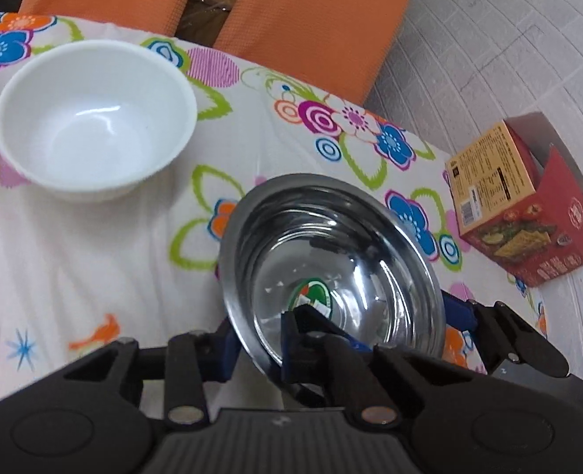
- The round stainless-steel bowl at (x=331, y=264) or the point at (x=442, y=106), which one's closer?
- the round stainless-steel bowl at (x=331, y=264)
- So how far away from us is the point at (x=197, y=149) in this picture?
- 21.5cm
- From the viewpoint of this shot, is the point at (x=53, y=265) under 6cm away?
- no
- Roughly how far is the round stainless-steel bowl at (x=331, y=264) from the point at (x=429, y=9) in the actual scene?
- 93.7cm
